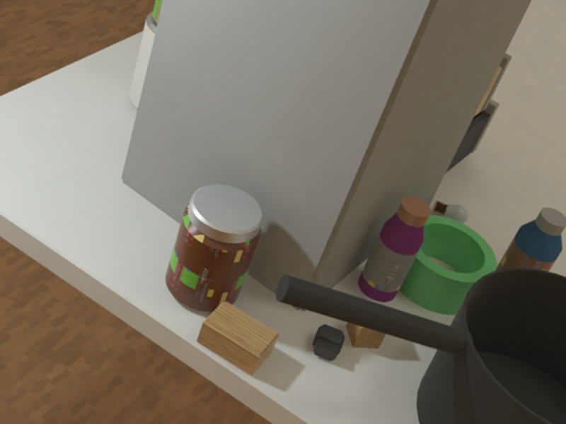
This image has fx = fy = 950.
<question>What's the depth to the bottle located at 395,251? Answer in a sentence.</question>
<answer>The photo places the bottle located at 395,251 at a depth of 92.6 cm.</answer>
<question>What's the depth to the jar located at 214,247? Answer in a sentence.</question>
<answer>The photo places the jar located at 214,247 at a depth of 82.9 cm.</answer>
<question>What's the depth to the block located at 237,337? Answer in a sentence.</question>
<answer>The photo places the block located at 237,337 at a depth of 83.3 cm.</answer>
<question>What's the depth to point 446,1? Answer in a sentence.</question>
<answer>The photo places point 446,1 at a depth of 73.6 cm.</answer>
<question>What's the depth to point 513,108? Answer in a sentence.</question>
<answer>The photo places point 513,108 at a depth of 138.1 cm.</answer>
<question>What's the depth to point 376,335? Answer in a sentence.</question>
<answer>The photo places point 376,335 at a depth of 90.0 cm.</answer>
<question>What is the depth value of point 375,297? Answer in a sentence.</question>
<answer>Point 375,297 lies at roughly 96.4 cm from the camera.</answer>
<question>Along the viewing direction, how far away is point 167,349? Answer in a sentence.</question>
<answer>The estimated depth of point 167,349 from the camera is 87.1 cm.</answer>
